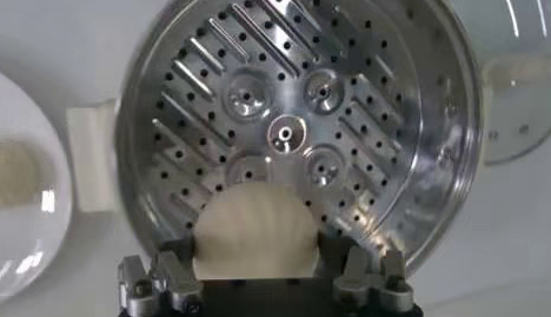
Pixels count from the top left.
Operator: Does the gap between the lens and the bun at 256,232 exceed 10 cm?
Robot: Yes
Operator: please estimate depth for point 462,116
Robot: 34.9 cm
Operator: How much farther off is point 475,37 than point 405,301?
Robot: 40.7 cm
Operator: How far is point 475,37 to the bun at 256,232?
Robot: 50.0 cm
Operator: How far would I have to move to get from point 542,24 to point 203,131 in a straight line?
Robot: 55.0 cm
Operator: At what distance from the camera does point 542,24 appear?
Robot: 59.7 cm
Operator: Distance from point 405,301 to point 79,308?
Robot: 48.9 cm
